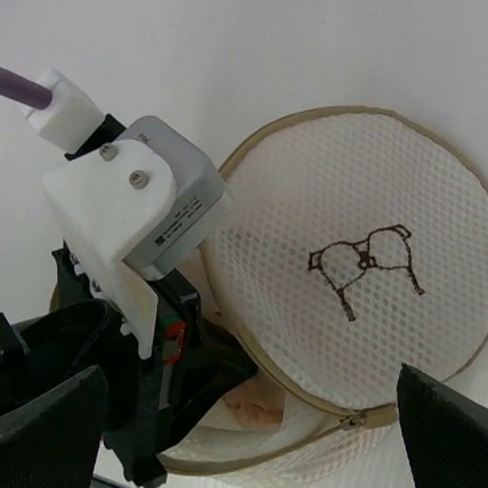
[INFO] the small black line drawing left-right relation to gripper: Right.
[INFO] the small black line drawing distance along gripper axis: 10.6 centimeters.
